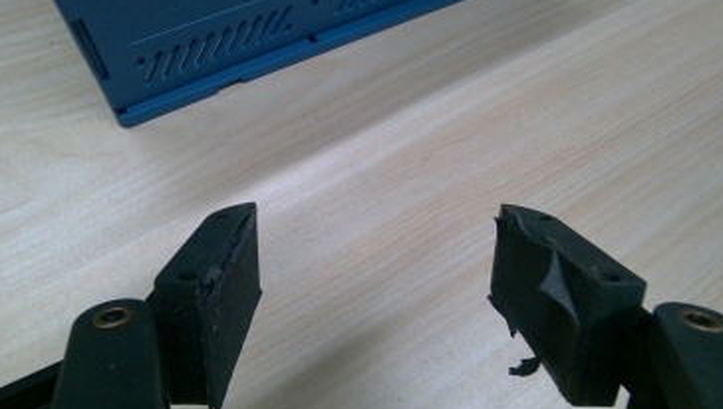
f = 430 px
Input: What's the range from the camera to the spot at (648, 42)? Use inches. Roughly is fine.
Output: 9
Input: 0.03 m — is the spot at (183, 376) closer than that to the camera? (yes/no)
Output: No.
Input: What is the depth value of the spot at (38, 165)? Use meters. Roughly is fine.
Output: 0.14
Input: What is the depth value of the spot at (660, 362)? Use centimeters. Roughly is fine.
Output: 6
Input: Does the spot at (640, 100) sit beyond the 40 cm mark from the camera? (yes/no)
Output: No.
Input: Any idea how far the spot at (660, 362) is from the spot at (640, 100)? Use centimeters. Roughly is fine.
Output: 19
